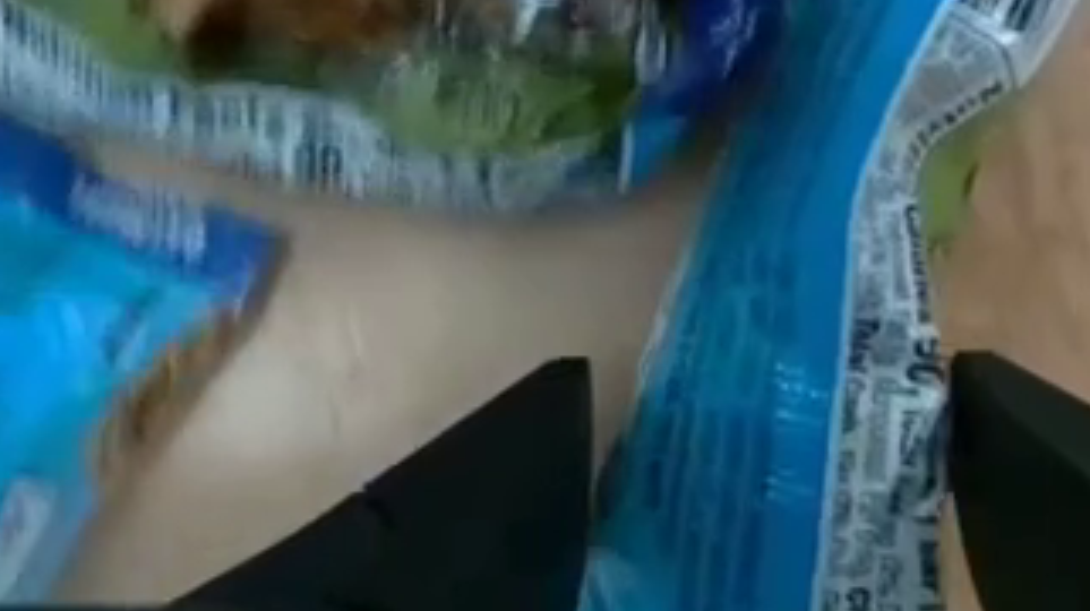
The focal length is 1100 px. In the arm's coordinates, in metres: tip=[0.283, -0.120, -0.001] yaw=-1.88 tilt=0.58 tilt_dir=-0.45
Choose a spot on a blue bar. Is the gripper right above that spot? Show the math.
Blue bar: pixel (769, 442)
Spot straight below the gripper: (777, 409)
Error right in the image ≈ -0.004 m
Error up in the image ≈ -0.003 m
Image right, in the arm's axes = (cos(yaw), sin(yaw)) = (cos(-1.88), sin(-1.88)) = (-0.304, -0.953)
Image up, in the arm's axes = (-sin(yaw), cos(yaw)) = (0.953, -0.304)
Move = error right × image right + error up × image up = -0.004 × (-0.304, -0.953) + (-0.003) × (0.953, -0.304) = (-0.002, 0.005) m
Goal = tip + move = (0.283, -0.120) + (-0.002, 0.005) = (0.281, -0.115) m
Length of the move = √((-0.002)² + 0.005²) = 0.005 m
Lined up (within 0.02 m)? 0.005 < 0.02, so yes
